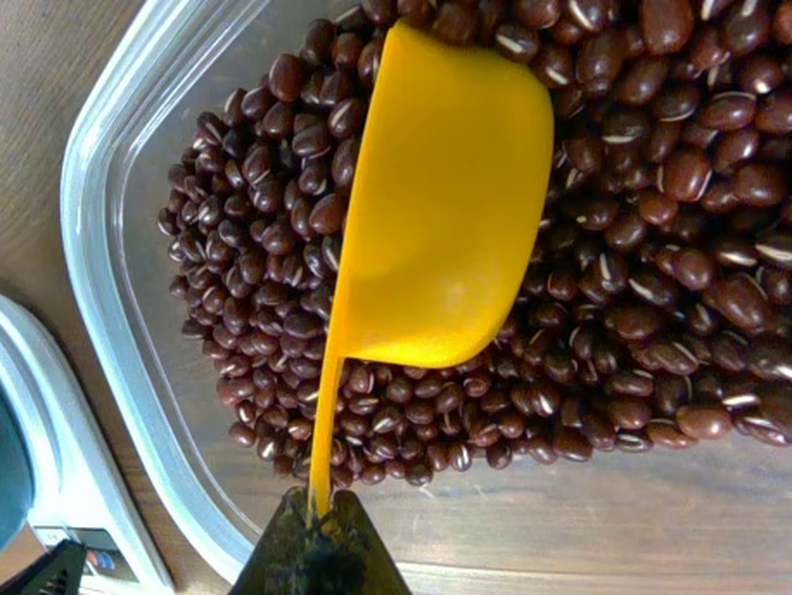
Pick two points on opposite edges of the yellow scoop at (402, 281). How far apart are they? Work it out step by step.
Physical span ≈ 2.9 cm
Edges: (339, 268), (511, 304)
Span in the image = sqrt((511 - 339)^2 + (304 - 268)^2) = 176 px
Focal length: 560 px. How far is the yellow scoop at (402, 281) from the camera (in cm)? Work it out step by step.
Depth = focal length * physical span / span in the image = 560 * 2.9 / 176 = 9.2 cm
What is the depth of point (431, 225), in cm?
8.5
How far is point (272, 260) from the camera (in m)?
0.119
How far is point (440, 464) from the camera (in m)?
0.128
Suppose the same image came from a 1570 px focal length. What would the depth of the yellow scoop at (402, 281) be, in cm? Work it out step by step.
Depth = focal length * physical span / span in the image = 1570 * 2.9 / 176 = 25.9 cm
